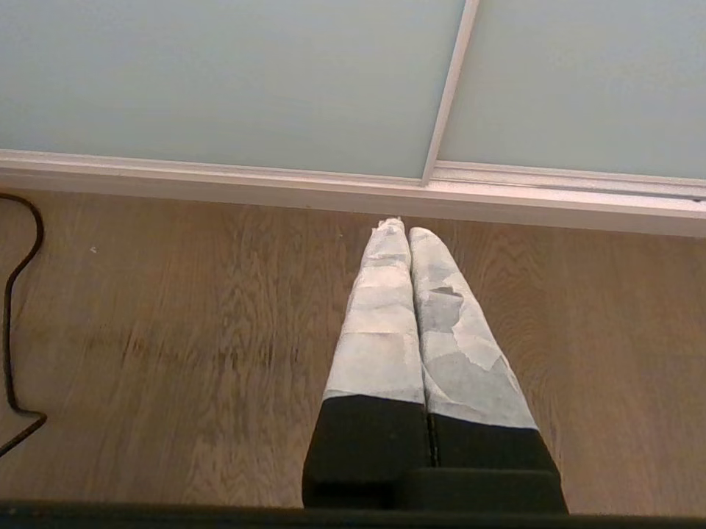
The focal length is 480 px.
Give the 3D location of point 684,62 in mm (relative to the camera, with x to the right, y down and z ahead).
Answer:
(386, -237, 543)

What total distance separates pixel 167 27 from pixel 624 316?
31.47 inches

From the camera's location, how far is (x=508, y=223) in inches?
33.52

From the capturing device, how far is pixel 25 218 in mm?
814

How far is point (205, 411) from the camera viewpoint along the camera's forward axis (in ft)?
2.275

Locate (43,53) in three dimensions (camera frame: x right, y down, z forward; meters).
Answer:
(-0.385, -0.263, 0.592)

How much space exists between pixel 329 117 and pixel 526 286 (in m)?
0.433

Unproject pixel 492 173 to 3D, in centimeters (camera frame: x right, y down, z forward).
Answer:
(22.0, -14.5, 74.7)

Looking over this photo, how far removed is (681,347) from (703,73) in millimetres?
441

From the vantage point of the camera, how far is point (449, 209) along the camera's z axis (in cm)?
82.4

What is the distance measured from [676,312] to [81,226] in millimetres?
1024

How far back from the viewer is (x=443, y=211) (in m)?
0.833

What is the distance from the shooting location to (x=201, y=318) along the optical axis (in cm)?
75.4

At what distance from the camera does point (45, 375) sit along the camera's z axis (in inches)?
27.78

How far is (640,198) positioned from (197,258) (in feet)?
2.439

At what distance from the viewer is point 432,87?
595mm

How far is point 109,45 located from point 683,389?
0.955m

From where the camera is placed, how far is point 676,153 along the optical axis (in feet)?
2.240
